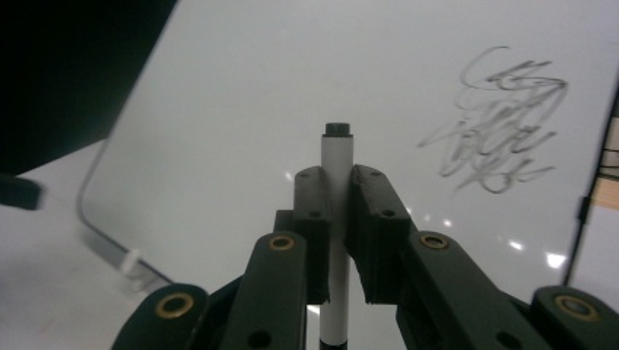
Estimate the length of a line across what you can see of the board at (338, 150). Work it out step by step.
Real size ≈ 40.6 cm
Edges: (102, 150), (596, 150)
Apparent size = 596 − 102 = 494 px
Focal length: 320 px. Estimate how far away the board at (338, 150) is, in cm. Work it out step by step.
Depth = focal length × real size / apparent size = 320 × 40.6 / 494 = 26.3 cm
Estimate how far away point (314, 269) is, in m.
0.080
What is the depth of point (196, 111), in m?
0.296
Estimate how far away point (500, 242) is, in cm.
16.8
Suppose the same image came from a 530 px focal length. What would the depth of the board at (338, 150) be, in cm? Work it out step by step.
Depth = focal length × real size / apparent size = 530 × 40.6 / 494 = 43.6 cm
